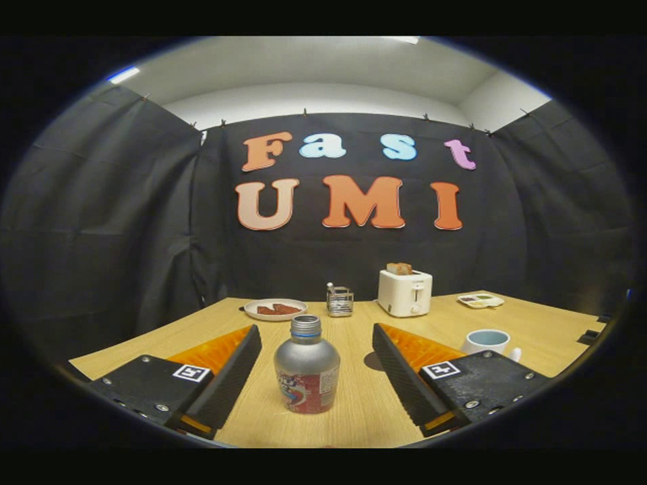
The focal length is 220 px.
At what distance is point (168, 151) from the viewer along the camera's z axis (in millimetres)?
774

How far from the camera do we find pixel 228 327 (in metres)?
0.511

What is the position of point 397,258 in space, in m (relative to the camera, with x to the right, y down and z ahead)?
(0.301, 0.071, 0.862)

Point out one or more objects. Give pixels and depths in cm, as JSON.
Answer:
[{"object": "wooden table", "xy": [358, 410], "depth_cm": 20.2}, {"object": "small dish", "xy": [480, 300], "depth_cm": 60.2}, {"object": "white plate", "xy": [276, 318], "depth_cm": 56.2}, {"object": "small metal rack", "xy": [339, 300], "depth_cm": 62.5}, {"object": "white toaster", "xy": [405, 291], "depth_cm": 55.7}, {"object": "small silver bottle", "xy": [306, 365], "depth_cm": 18.5}]

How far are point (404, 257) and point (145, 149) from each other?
124.7 centimetres

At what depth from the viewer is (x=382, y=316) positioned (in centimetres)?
61.2

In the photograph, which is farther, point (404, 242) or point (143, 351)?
point (404, 242)

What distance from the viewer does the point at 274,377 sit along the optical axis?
0.936ft

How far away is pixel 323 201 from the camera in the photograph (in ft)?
2.969

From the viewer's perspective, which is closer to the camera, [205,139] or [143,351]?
[143,351]

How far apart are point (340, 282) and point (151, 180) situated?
0.967m

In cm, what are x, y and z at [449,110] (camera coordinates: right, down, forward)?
(82.7, -97.9, 99.5)

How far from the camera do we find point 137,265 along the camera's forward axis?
651mm

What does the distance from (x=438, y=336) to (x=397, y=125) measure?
1.024 meters

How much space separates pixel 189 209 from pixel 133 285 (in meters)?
0.502

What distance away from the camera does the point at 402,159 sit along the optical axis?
884 millimetres

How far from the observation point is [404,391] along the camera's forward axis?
0.071 m

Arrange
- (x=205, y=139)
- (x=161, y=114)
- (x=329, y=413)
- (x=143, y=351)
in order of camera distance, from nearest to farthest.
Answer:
1. (x=329, y=413)
2. (x=143, y=351)
3. (x=161, y=114)
4. (x=205, y=139)
